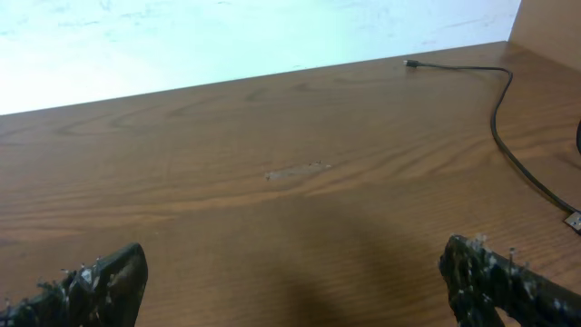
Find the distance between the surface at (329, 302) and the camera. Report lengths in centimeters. Around 23.6 cm.
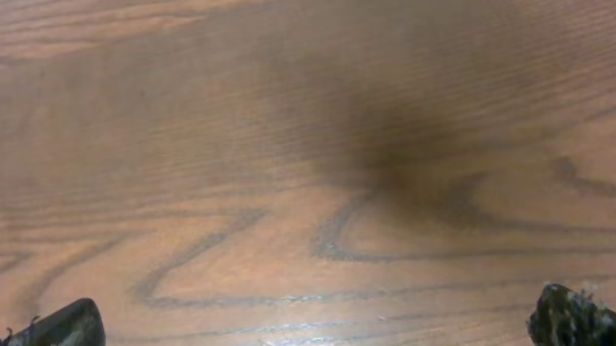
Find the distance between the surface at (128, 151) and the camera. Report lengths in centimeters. Around 35.0 cm.
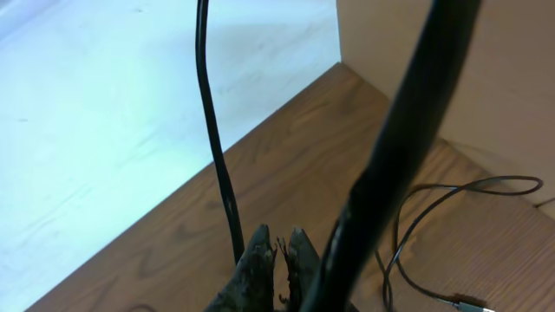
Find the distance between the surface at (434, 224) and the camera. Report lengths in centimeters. Around 43.1 cm.
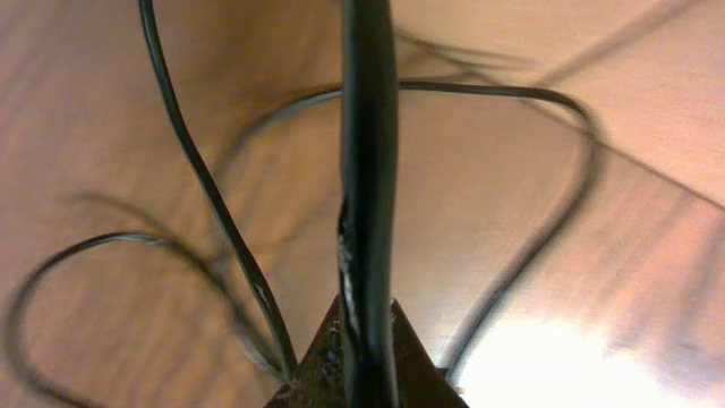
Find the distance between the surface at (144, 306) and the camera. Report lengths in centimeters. Around 22.3 cm.
